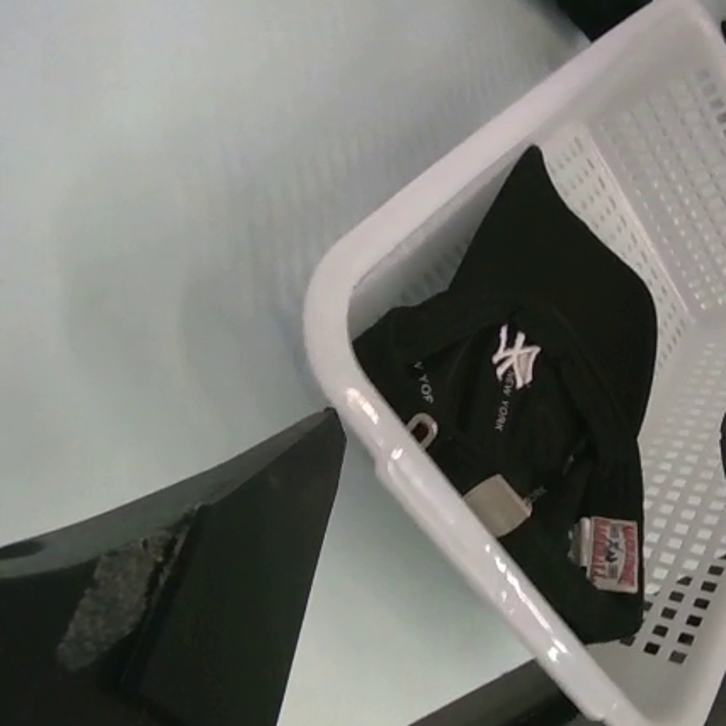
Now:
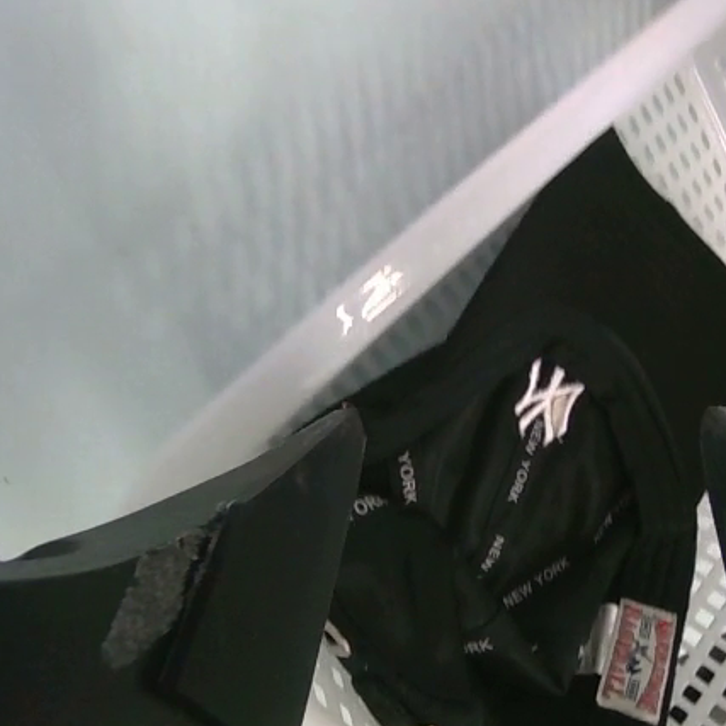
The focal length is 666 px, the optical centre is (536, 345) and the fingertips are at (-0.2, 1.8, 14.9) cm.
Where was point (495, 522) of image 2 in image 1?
[489, 443]
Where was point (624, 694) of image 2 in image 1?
[607, 576]
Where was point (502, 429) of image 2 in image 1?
[484, 374]
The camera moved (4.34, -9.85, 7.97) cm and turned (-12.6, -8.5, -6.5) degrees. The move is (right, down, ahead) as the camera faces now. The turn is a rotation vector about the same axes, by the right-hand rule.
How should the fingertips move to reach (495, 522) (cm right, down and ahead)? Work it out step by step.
Same point in image 1: (489, 443)
Lens distortion: small
With the camera's turn undone = (489, 443) rotated by (12.6, 8.5, 6.5) degrees = (586, 296)
Parallax in y = 296 − 522 = -226 px
Pixels from centre = 296 − 345 = -49 px
Depth = (focal length × move down − pixels from centre × move ahead) / parallax = (666 × (-9.85) − (-49) × 7.97) / (-226) = (-6560.1 − (-390.53)) / (-226) = -6169.57 / (-226) = 27.3 cm
Right of the camera = (x − centre x) × depth / focal length = (495 − 536) × 27.3 / 666 = -1.7 cm
Down from the camera = (y − centre y) × depth / focal length = (522 − 345) × 27.3 / 666 = 7.3 cm
Offset = (right, down, depth) − fingertips = (-1.7, 7.3, 27.3) − (-0.2, 1.8, 14.9) = (-1.5, 5.5, 12.4) cm
Between the fingers? no
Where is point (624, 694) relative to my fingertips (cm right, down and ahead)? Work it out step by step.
Same point in image 1: (607, 576)
Lens distortion: small
With the camera's turn undone = (607, 576) rotated by (12.6, 8.5, 6.5) degrees = (685, 437)
Parallax in y = 437 − 694 = -257 px
Pixels from centre = 437 − 345 = 92 px
Depth = (focal length × move down − pixels from centre × move ahead) / parallax = (666 × (-9.85) − 92 × 7.97) / (-257) = (-6560.1 − 733.24) / (-257) = -7293.34 / (-257) = 28.4 cm
Right of the camera = (x − centre x) × depth / focal length = (624 − 536) × 28.4 / 666 = 3.8 cm
Down from the camera = (y − centre y) × depth / focal length = (694 − 345) × 28.4 / 666 = 14.9 cm
Offset = (right, down, depth) − fingertips = (3.8, 14.9, 28.4) − (-0.2, 1.8, 14.9) = (4.0, 13.1, 13.5) cm
Between the fingers? no
